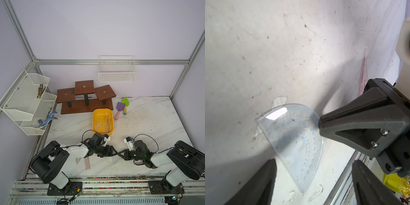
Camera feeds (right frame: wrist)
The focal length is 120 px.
> How far past the fingertips, in the pointing direction, is the protractor @ (294, 142)? Give it in centimetres. Leave out the unit.
1.9
> How big is the sideways gap from the hand to the protractor @ (294, 142), and which way? Give it in centimetres. Leave out the unit. Positive means right.
-2.0
